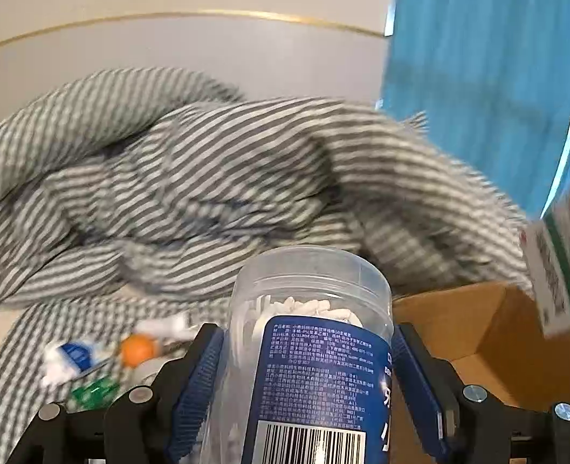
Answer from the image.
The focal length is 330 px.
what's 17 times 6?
102
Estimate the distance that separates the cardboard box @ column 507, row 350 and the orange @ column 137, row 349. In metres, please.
Around 0.546 meters.
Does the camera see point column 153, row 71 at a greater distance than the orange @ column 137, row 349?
Yes.
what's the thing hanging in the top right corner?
it's a blue curtain.
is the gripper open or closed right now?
it's partly open, with its fingers on either side of a clear plastic container.
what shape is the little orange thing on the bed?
round, like a ball
